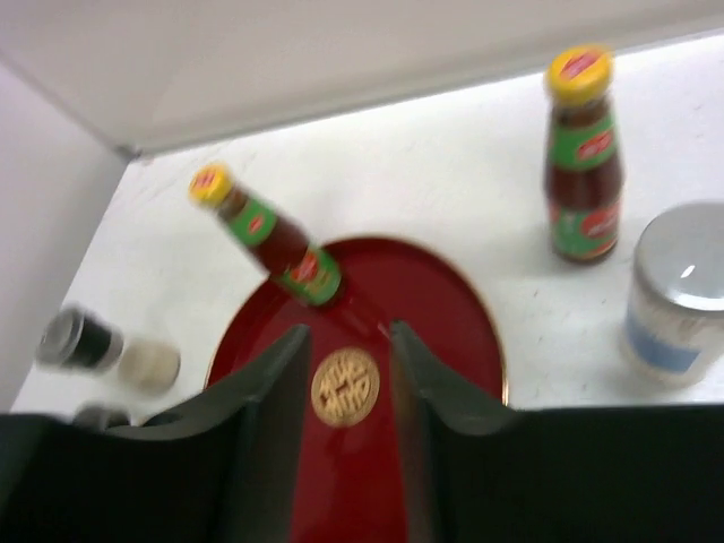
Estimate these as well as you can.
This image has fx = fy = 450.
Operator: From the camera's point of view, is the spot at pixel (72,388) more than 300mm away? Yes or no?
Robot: yes
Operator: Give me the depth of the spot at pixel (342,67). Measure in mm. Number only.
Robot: 571
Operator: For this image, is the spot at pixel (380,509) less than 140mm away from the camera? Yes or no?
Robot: no
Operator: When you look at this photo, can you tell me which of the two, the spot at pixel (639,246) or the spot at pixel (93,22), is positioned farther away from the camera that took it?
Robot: spot at pixel (93,22)
